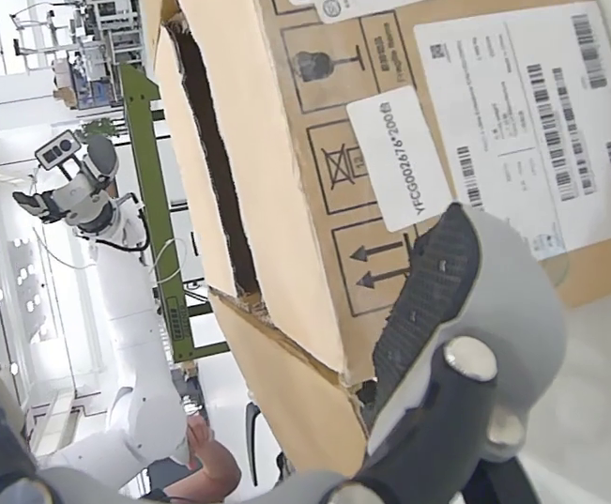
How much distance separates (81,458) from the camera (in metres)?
0.59

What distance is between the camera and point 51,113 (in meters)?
5.28

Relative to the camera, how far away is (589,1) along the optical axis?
208mm

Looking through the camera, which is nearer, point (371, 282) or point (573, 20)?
point (371, 282)

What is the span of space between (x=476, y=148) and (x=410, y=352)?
0.13 m

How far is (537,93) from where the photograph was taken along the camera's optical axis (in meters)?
0.20

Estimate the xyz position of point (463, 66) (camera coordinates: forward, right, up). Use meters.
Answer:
(0.189, 0.063, 0.075)

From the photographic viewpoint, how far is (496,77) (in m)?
0.19

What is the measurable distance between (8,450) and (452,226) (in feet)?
0.29

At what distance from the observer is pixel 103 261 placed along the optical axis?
0.65 m

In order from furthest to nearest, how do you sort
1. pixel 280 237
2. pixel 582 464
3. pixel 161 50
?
pixel 161 50 → pixel 582 464 → pixel 280 237

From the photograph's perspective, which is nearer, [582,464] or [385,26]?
[385,26]

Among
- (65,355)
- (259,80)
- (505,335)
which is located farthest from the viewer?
(65,355)

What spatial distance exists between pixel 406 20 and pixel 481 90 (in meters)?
0.04

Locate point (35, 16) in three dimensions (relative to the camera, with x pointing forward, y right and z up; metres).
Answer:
(5.327, -3.755, 3.298)

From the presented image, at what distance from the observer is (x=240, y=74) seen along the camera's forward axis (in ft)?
0.63

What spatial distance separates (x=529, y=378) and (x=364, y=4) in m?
0.15

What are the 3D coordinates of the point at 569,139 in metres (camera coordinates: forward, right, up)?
(0.208, 0.111, 0.048)

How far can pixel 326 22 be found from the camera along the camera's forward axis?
0.17 m

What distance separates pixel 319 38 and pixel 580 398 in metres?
0.25

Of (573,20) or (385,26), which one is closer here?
(385,26)

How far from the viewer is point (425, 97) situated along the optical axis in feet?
0.60
